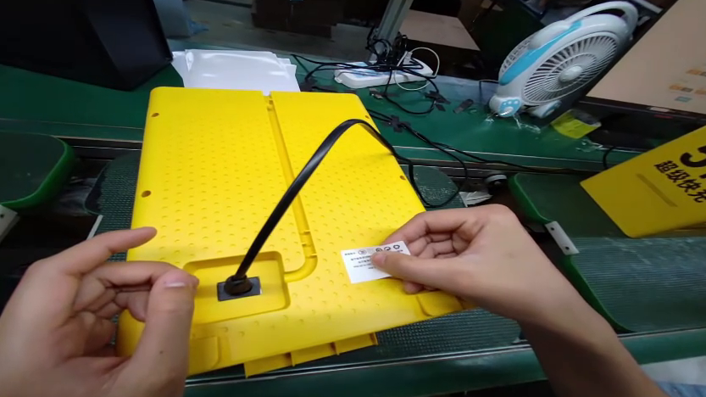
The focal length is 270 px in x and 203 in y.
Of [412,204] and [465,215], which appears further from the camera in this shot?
[412,204]

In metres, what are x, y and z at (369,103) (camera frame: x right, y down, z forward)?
(0.037, -0.292, 0.636)

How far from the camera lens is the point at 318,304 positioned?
16.8cm

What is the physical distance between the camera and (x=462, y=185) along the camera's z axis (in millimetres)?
791

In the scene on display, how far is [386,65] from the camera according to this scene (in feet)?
2.16

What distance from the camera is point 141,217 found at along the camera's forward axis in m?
0.18

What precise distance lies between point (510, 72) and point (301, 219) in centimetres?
70.2

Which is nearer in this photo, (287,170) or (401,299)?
(401,299)

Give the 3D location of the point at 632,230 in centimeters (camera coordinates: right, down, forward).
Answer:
(55.7, 8.6, 60.3)

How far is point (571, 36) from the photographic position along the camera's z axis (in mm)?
573

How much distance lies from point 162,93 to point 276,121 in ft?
0.40

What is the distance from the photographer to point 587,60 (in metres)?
0.63

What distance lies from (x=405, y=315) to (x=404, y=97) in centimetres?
67.1

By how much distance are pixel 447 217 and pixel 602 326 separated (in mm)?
111

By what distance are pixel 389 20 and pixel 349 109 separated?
0.52m

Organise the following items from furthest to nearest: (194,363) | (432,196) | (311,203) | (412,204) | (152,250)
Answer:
1. (432,196)
2. (412,204)
3. (311,203)
4. (152,250)
5. (194,363)

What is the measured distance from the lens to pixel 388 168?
27.0 cm

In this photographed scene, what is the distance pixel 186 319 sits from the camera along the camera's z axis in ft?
0.38

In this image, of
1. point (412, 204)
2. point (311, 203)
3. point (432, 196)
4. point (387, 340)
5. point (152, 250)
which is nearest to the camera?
point (152, 250)

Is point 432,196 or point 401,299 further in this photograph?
point 432,196

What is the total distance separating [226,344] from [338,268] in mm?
86

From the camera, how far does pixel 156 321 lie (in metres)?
0.11

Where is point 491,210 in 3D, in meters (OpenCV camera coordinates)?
(0.084, 0.010, 0.176)
